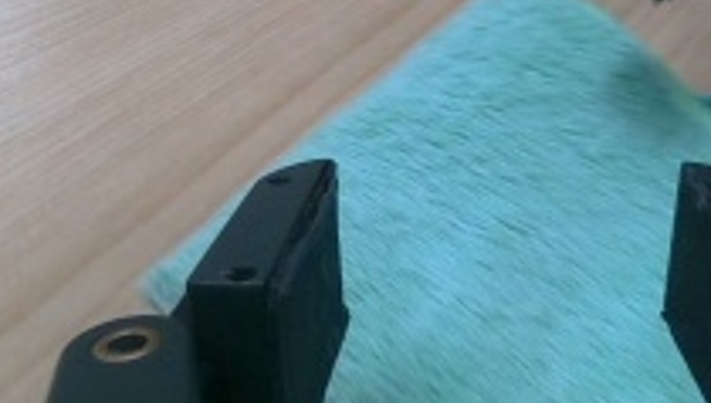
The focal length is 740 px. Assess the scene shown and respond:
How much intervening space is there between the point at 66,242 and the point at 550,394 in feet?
0.38

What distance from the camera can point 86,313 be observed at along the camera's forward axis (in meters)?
0.17

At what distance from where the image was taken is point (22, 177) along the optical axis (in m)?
0.19

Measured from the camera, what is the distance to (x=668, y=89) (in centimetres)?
19.3

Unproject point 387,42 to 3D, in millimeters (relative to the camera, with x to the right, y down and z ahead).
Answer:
(11, -49, 228)

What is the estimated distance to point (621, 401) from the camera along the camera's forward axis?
14.1cm

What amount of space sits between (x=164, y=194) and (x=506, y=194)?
0.09 m

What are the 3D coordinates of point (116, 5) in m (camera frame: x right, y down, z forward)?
(-0.070, -0.059, 0.235)

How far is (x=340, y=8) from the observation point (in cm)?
23.7

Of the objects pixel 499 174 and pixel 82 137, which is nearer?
pixel 499 174

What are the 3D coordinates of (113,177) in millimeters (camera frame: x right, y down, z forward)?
(-59, -6, 194)

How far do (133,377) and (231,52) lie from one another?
170 mm

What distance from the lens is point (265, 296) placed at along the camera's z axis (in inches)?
2.84

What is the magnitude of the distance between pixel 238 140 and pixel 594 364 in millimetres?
109

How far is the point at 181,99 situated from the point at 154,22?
0.03 metres

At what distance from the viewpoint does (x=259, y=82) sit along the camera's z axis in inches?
8.48

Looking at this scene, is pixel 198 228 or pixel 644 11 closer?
pixel 198 228

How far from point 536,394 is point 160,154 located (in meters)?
0.11

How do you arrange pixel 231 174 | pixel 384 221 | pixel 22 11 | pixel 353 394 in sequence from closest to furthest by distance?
1. pixel 353 394
2. pixel 384 221
3. pixel 231 174
4. pixel 22 11

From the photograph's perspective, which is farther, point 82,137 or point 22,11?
point 22,11

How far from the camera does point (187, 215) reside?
18.7 centimetres

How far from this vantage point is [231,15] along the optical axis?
23.3 cm

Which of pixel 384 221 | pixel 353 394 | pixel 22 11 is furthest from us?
pixel 22 11
